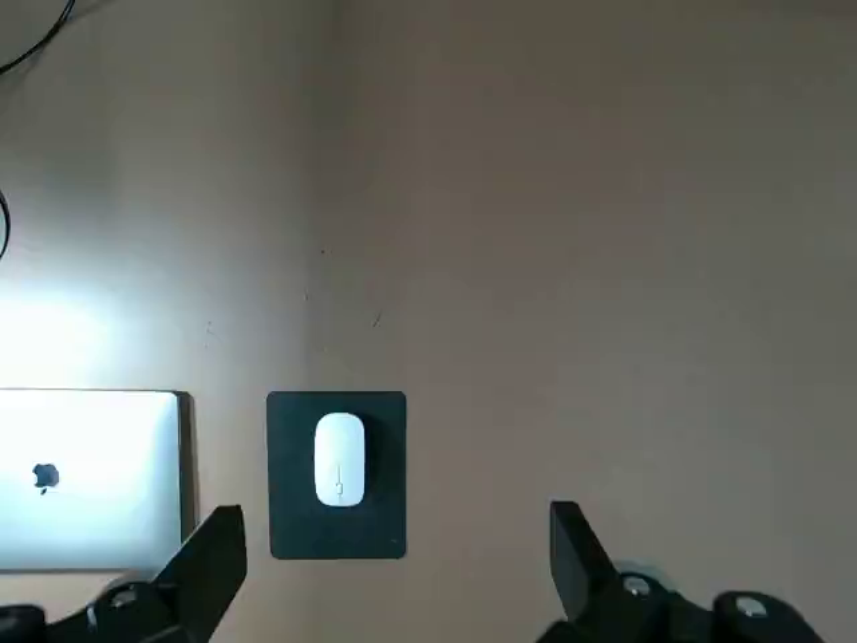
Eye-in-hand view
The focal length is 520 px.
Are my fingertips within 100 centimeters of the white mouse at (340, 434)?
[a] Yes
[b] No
a

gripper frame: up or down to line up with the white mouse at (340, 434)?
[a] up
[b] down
b

